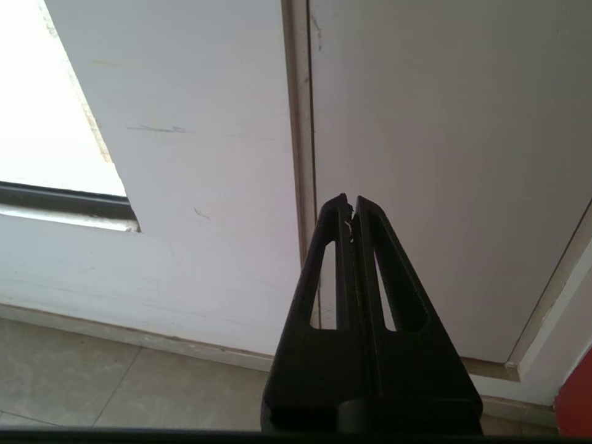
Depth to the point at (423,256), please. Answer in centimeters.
84.3 centimeters.
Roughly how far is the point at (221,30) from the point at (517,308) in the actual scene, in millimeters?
817 millimeters.
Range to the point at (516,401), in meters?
1.035 meters.
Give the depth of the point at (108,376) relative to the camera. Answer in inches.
49.6 inches.
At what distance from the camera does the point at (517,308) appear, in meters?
0.870 meters.
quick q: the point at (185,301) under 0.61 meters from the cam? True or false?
False.
